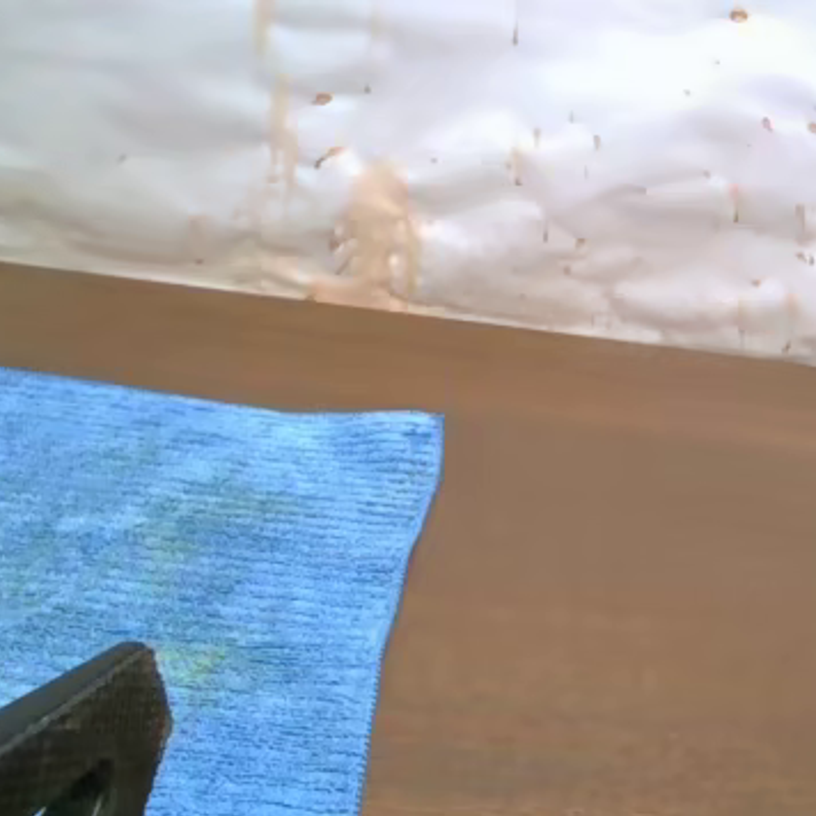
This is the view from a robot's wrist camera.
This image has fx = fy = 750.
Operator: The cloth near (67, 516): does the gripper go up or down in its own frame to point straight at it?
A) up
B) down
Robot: B)
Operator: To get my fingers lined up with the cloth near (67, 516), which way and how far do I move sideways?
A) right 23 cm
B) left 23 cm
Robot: B)
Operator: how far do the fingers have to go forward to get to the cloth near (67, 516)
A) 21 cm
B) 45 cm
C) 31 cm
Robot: A)
